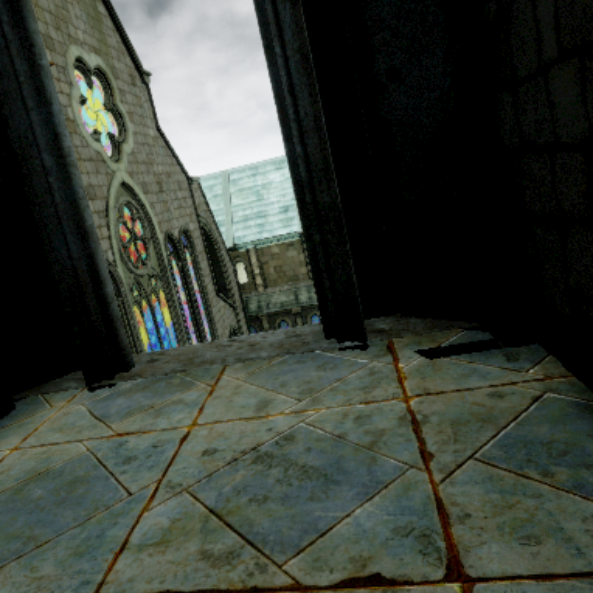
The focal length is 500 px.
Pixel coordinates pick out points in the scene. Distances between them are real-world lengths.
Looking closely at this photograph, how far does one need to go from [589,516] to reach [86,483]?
6.96 feet

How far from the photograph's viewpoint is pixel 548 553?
5.18 ft

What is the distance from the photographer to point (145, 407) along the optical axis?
324 cm

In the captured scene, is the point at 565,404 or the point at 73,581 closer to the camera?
the point at 73,581

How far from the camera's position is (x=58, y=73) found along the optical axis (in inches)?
575

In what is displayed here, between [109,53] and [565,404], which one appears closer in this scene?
[565,404]

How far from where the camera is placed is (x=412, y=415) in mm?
2509

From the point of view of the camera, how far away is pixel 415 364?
3094mm

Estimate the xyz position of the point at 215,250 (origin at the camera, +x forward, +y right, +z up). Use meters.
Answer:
(29.04, -4.95, 2.74)

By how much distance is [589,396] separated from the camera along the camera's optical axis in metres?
2.39

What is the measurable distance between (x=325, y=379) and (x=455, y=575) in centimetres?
163

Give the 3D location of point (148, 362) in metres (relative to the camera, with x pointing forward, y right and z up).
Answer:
(4.01, -1.24, -0.54)

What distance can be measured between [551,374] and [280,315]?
118ft

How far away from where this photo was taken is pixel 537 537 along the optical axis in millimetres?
1645

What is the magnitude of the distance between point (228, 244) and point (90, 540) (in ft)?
120

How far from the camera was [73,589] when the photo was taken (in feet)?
5.71

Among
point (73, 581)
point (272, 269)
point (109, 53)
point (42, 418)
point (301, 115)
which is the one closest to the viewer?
point (73, 581)

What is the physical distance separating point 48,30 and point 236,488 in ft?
55.9

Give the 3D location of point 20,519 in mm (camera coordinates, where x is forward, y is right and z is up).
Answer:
(2224, -1291, -1039)

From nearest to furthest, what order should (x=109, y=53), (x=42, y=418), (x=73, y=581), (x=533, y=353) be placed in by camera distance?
(x=73, y=581)
(x=533, y=353)
(x=42, y=418)
(x=109, y=53)

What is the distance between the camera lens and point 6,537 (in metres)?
2.10

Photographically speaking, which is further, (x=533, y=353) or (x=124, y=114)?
(x=124, y=114)

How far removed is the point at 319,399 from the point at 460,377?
0.77 m
